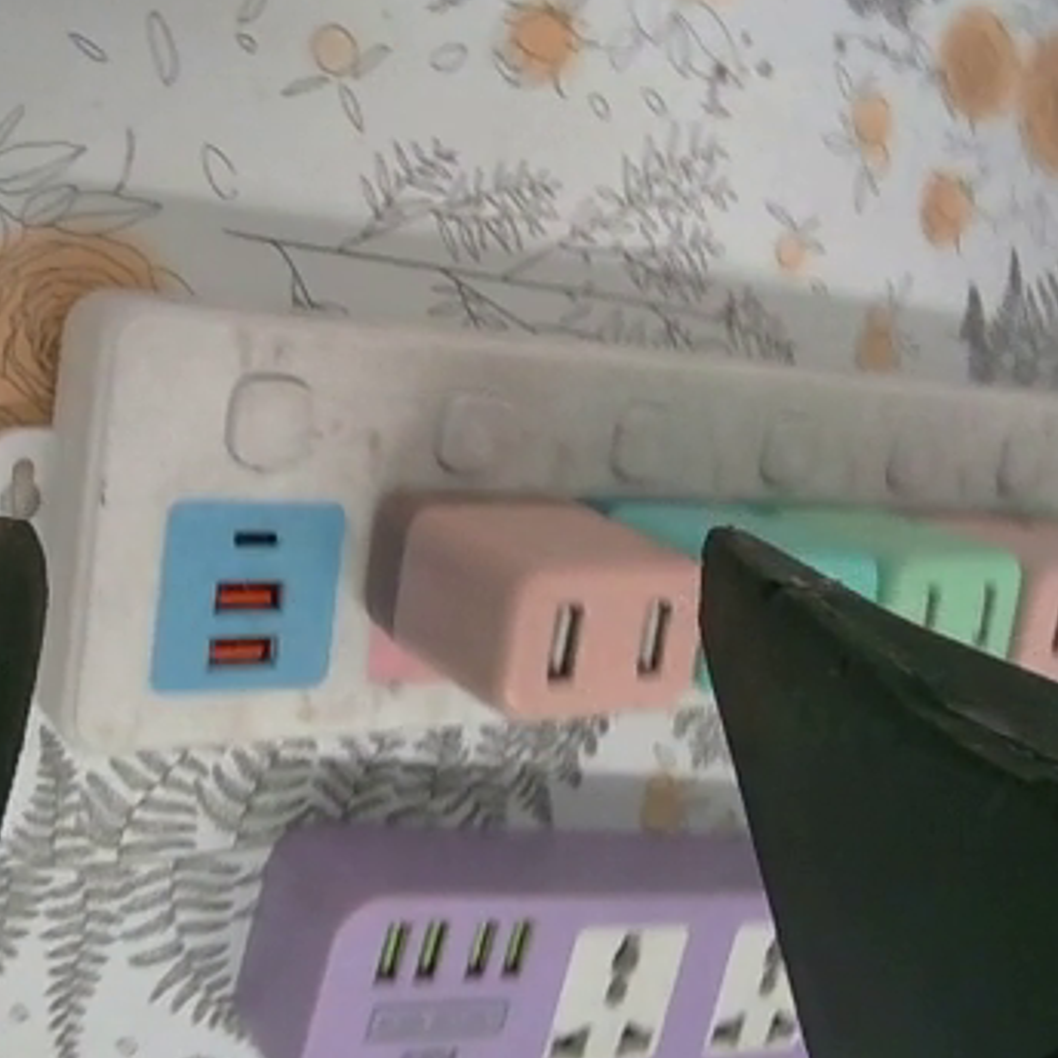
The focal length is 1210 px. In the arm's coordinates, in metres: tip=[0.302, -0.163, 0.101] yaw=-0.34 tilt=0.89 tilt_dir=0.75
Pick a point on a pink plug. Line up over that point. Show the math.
Pink plug: at (536, 610)
Where the gripper would land: (192, 473)
Error right in the picture ~ 0.038 m
Error up in the picture ~ -0.018 m
Picture right, in the arm's axes = (cos(yaw), sin(yaw)) = (cos(-0.34), sin(-0.34)) = (0.943, -0.333)
Picture up, in the arm's axes = (-sin(yaw), cos(yaw)) = (0.333, 0.943)
Move = error right * picture right + error up * picture up = 0.038 * (0.943, -0.333) + (-0.018) * (0.333, 0.943) = (0.030, -0.030) m
New position = tip + move = (0.302, -0.163) + (0.030, -0.030) = (0.332, -0.193) m
Distance to move = sqrt(0.030**2 + (-0.030)**2) = 0.042 m
Already lined up (within 0.02 m)? 0.042 >= 0.02, so no
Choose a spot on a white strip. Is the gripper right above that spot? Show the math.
White strip: at (124, 395)
Where the gripper would land: (192, 473)
Error right in the picture ~ -0.012 m
Error up in the picture ~ 0.014 m
Picture right, in the arm's axes = (cos(yaw), sin(yaw)) = (cos(-0.34), sin(-0.34)) = (0.943, -0.333)
Picture up, in the arm's axes = (-sin(yaw), cos(yaw)) = (0.333, 0.943)
Move = error right * picture right + error up * picture up = -0.012 * (0.943, -0.333) + 0.014 * (0.333, 0.943) = (-0.007, 0.017) m
New position = tip + move = (0.302, -0.163) + (-0.007, 0.017) = (0.295, -0.146) m
Distance to move = sqrt((-0.007)**2 + 0.017**2) = 0.018 m
Lined up (within 0.02 m)? 0.018 < 0.02, so yes
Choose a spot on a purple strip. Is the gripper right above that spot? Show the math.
Purple strip: at (527, 991)
Where the gripper would land: (192, 473)
Error right in the picture ~ 0.074 m
Error up in the picture ~ -0.120 m
Picture right, in the arm's axes = (cos(yaw), sin(yaw)) = (cos(-0.34), sin(-0.34)) = (0.943, -0.333)
Picture up, in the arm's axes = (-sin(yaw), cos(yaw)) = (0.333, 0.943)
Move = error right * picture right + error up * picture up = 0.074 * (0.943, -0.333) + (-0.120) * (0.333, 0.943) = (0.030, -0.138) m
New position = tip + move = (0.302, -0.163) + (0.030, -0.138) = (0.332, -0.301) m
Distance to move = sqrt(0.030**2 + (-0.138)**2) = 0.141 m
Lined up (within 0.02 m)? 0.141 >= 0.02, so no
